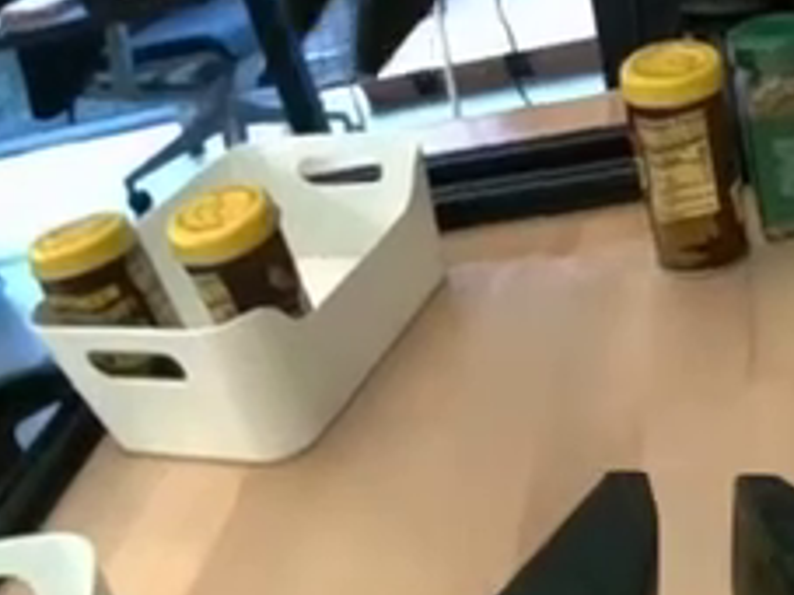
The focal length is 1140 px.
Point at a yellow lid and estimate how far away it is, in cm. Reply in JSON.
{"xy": [673, 71], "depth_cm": 53.7}
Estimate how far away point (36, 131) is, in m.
3.388
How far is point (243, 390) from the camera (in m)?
0.504
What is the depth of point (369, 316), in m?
0.566
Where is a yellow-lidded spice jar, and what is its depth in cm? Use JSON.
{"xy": [232, 246], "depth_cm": 49.1}
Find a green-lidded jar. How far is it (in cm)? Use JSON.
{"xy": [774, 40], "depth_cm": 54.1}
